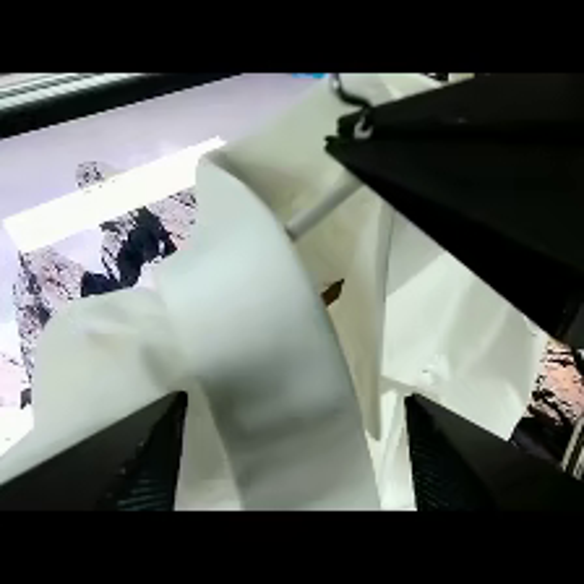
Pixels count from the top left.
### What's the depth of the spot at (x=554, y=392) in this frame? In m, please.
0.704 meters

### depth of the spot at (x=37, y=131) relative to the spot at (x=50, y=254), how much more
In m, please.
0.114 meters

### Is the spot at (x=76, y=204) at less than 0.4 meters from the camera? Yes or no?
no

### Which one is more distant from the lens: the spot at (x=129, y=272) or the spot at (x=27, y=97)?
the spot at (x=27, y=97)

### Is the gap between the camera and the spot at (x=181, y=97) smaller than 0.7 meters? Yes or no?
no

